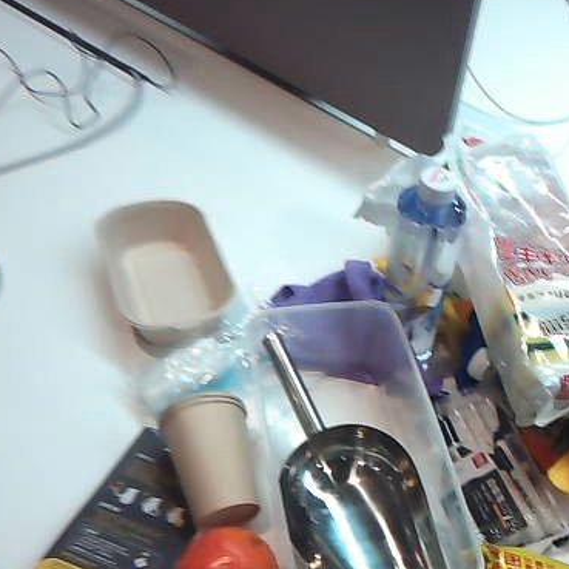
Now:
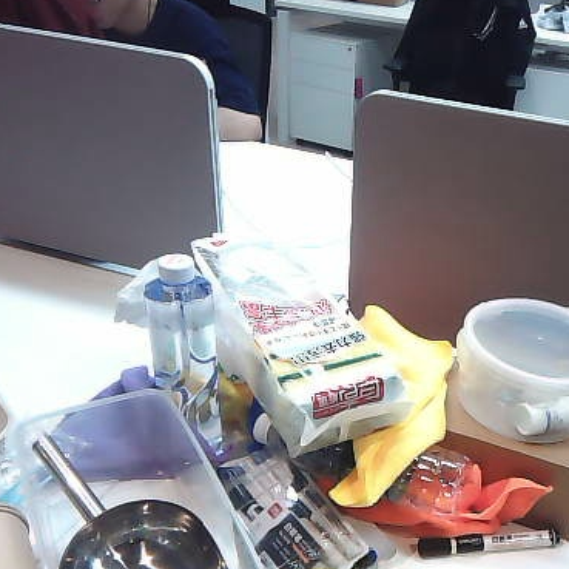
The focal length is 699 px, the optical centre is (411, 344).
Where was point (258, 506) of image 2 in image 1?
[461, 446]
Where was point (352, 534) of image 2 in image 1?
[554, 507]
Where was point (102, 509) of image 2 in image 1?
[322, 426]
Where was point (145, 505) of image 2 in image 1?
[361, 429]
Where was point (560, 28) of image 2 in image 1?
out of view
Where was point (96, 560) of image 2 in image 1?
[307, 471]
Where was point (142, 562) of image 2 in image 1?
[350, 481]
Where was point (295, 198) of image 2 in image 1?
[527, 52]
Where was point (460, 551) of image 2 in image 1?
out of view
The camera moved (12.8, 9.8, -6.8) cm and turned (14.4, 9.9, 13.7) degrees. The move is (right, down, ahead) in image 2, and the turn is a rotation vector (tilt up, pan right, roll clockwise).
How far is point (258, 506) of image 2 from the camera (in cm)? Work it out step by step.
Same point in image 1: (461, 446)
Lens distortion: small
Without the rotation = (461, 446) rotated by (-14.4, -9.9, -13.7) degrees = (386, 634)
Disparity in x = 386 - 258 = 128 px
Pixels from centre = 386 - 411 = -25 px
Depth = (focal length * move right - pixels from centre * move ahead) / disparity = (699 * 12.8 - (-25) * (-6.8)) / 128 = (8947.2 - 170) / 128 = 8777.2 / 128 = 68.6 cm
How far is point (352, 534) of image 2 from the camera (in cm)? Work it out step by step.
Same point in image 1: (554, 507)
Lens distortion: small
Without the rotation = (554, 507) rotated by (-14.4, -9.9, -13.7) degrees = (497, 672)
Disparity in x = 497 - 352 = 145 px
Pixels from centre = 497 - 411 = 86 px
Depth = (focal length * move right - pixels from centre * move ahead) / disparity = (699 * 12.8 - 86 * (-6.8)) / 145 = (8947.2 - (-584.8)) / 145 = 9532 / 145 = 65.7 cm
